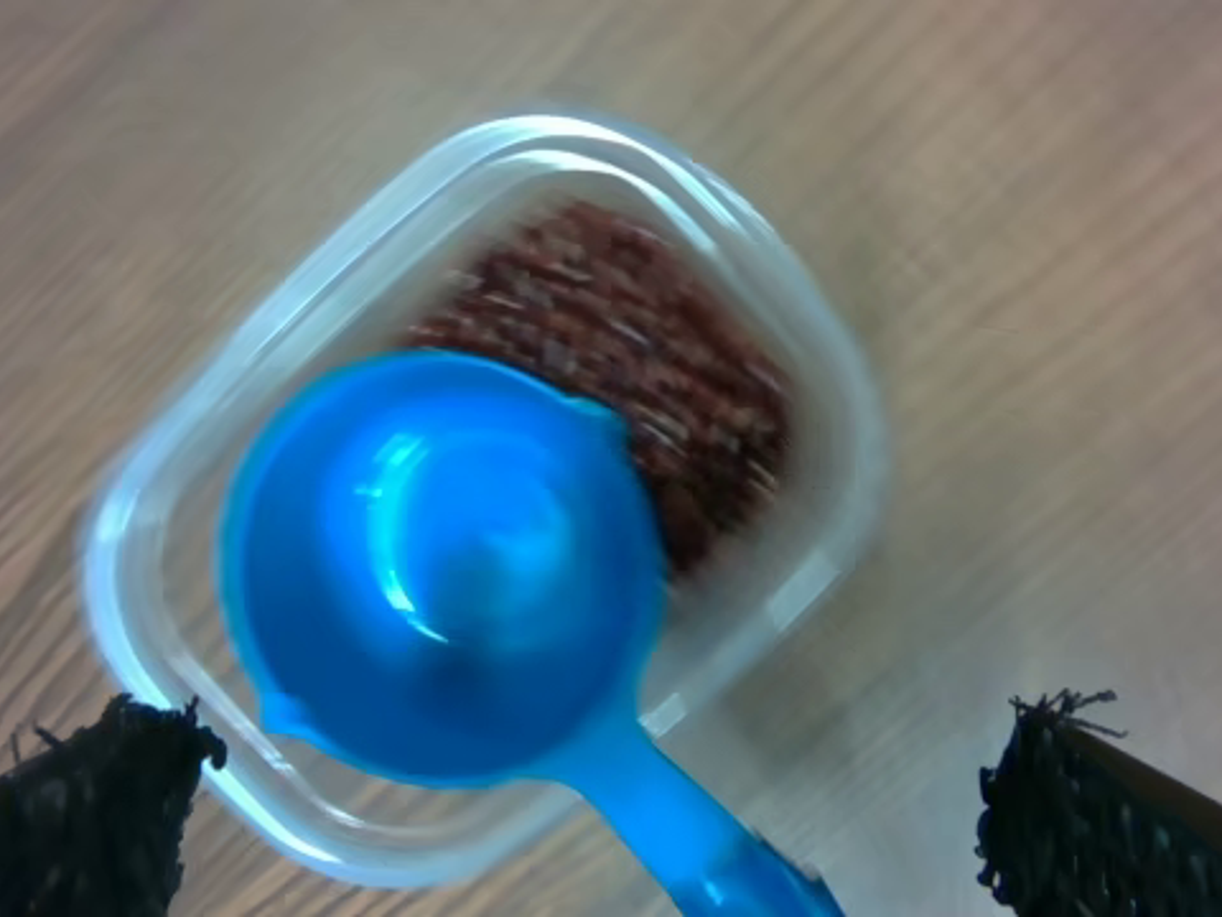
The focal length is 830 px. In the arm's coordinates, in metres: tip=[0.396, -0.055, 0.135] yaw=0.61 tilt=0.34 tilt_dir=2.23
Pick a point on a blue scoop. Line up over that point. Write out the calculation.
Blue scoop: at (444, 587)
Where the gripper would land: (611, 584)
Offset right in the picture ~ -0.041 m
Offset up in the picture ~ -0.007 m
Picture right, in the arm's axes = (cos(yaw), sin(yaw)) = (cos(0.61), sin(0.61)) = (0.820, 0.573)
Picture up, in the arm's axes = (-sin(yaw), cos(yaw)) = (-0.573, 0.820)
Move = offset right * picture right + offset up * picture up = -0.041 * (0.820, 0.573) + (-0.007) * (-0.573, 0.820) = (-0.030, -0.029) m
Target = tip + move = (0.396, -0.055) + (-0.030, -0.029) = (0.366, -0.084) m
Distance to move = sqrt((-0.030)**2 + (-0.029)**2) = 0.042 m
Lined up before the move (within 0.02 m)? 0.042 >= 0.02, so no
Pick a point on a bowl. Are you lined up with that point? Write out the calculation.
Bowl: at (383, 831)
Where the gripper would land: (611, 584)
Offset right in the picture ~ -0.049 m
Offset up in the picture ~ -0.054 m
Picture right, in the arm's axes = (cos(yaw), sin(yaw)) = (cos(0.61), sin(0.61)) = (0.820, 0.573)
Picture up, in the arm's axes = (-sin(yaw), cos(yaw)) = (-0.573, 0.820)
Move = offset right * picture right + offset up * picture up = -0.049 * (0.820, 0.573) + (-0.054) * (-0.573, 0.820) = (-0.009, -0.072) m
Target = tip + move = (0.396, -0.055) + (-0.009, -0.072) = (0.387, -0.127) m
Distance to move = sqrt((-0.009)**2 + (-0.072)**2) = 0.073 m
Lined up (within 0.02 m)? 0.073 >= 0.02, so no
